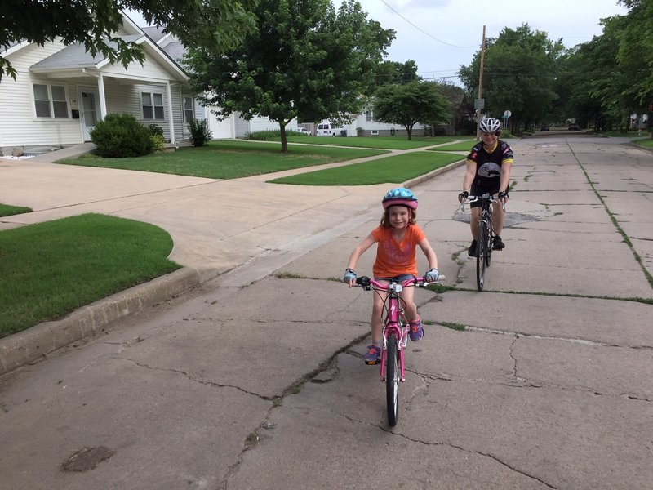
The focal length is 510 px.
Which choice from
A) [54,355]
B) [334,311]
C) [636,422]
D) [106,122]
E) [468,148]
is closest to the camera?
[636,422]

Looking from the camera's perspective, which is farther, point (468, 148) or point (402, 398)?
point (468, 148)

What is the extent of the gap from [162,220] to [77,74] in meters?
15.4

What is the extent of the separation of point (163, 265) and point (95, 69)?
59.9 ft

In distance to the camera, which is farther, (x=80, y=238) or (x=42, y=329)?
(x=80, y=238)

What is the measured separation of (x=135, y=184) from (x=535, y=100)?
6514 centimetres

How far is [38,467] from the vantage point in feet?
9.62

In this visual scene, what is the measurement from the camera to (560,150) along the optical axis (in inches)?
1262

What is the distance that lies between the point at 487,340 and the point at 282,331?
1.88 metres

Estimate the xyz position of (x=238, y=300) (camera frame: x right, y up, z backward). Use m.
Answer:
(-1.01, -0.63, -5.82)

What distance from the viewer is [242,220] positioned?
996 centimetres

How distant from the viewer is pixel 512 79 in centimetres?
6512

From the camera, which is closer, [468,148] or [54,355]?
[54,355]

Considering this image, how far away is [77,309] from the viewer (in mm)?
4973

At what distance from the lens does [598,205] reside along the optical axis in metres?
11.3

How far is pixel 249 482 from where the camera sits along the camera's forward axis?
9.07 feet

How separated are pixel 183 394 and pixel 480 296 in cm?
343

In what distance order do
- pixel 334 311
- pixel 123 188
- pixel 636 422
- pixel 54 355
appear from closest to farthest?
pixel 636 422
pixel 54 355
pixel 334 311
pixel 123 188

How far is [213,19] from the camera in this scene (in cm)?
543

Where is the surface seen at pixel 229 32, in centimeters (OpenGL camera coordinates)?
(-109, 241, -574)

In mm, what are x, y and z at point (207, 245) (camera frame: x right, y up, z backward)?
(-1875, -6, -8016)

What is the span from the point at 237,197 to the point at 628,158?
2226 cm

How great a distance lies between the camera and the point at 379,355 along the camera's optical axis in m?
3.89
